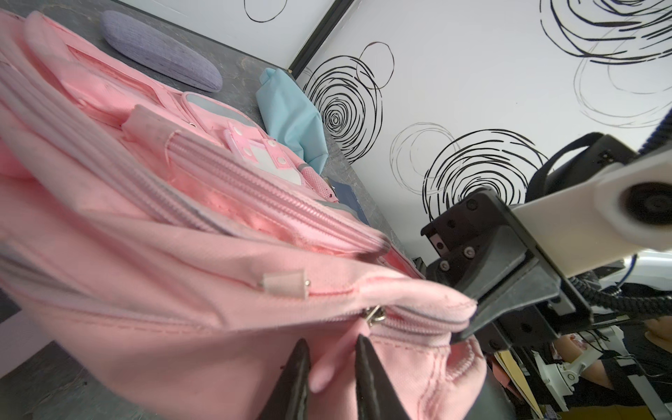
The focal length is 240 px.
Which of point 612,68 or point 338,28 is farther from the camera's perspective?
point 338,28

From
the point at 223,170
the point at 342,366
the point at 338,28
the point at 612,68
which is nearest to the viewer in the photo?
the point at 342,366

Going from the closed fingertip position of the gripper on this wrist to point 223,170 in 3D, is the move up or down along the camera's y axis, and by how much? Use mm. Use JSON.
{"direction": "up", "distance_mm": 69}

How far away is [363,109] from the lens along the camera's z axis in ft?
2.46

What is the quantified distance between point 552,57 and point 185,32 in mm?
793

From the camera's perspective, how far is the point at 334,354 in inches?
3.29

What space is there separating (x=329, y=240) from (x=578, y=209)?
0.15 meters

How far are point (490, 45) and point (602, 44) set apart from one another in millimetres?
204

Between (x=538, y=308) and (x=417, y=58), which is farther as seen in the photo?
(x=417, y=58)

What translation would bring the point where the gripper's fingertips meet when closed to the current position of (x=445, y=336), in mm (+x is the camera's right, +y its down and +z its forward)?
(50, 0, 9)

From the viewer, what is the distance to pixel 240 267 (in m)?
0.09

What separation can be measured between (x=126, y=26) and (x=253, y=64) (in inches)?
12.70

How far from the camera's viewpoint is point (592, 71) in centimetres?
50.5

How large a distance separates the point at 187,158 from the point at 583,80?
77.9 cm

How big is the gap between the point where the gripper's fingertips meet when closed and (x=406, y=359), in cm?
3.3

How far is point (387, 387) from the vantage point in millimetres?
67

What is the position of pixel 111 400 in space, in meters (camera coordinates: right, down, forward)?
(-0.168, 0.132, 0.177)

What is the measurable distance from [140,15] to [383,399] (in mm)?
603

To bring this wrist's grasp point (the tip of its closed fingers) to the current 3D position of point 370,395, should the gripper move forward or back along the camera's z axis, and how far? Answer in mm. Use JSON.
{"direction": "back", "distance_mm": 30}

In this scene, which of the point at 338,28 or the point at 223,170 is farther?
the point at 338,28

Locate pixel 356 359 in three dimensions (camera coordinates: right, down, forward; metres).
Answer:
(0.008, 0.048, 0.082)

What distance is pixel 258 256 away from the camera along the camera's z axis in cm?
8.8

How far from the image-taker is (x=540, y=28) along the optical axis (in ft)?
1.74

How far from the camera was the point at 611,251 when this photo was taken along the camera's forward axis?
0.14m

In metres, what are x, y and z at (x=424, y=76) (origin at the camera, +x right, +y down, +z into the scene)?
(0.253, -0.356, 0.652)

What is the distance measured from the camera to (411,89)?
2.215ft

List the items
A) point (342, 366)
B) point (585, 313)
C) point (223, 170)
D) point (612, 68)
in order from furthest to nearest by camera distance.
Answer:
1. point (612, 68)
2. point (585, 313)
3. point (223, 170)
4. point (342, 366)
